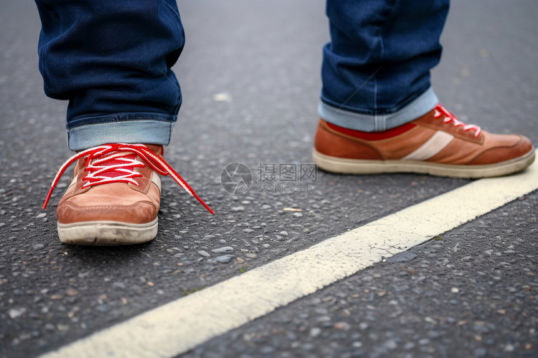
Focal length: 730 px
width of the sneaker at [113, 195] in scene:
11.7 centimeters
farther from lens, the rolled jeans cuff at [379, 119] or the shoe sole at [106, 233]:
The rolled jeans cuff
